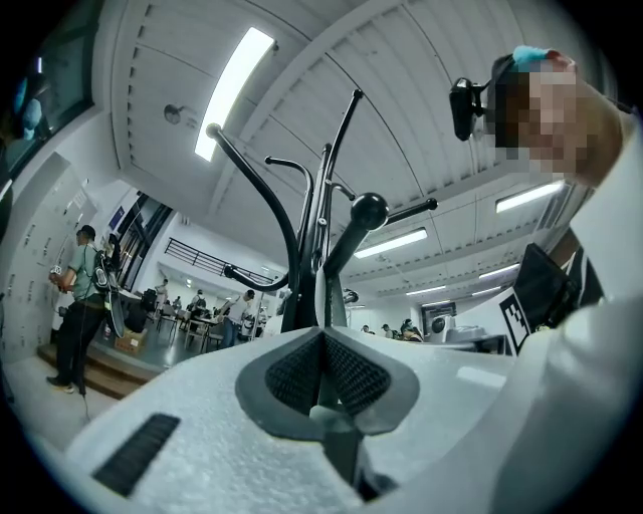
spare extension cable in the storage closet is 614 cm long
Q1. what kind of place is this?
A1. large indoor workspace

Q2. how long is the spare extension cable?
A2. 614 cm

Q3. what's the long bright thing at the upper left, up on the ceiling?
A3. a ceiling light

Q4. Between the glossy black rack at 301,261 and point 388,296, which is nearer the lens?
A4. glossy black rack at 301,261

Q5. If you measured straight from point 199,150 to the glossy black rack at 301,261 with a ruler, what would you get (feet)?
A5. 5.7

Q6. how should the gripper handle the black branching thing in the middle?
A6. Grip it firmly by its main upright and keep the arms from snagging on anything.

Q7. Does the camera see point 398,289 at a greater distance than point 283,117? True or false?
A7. true

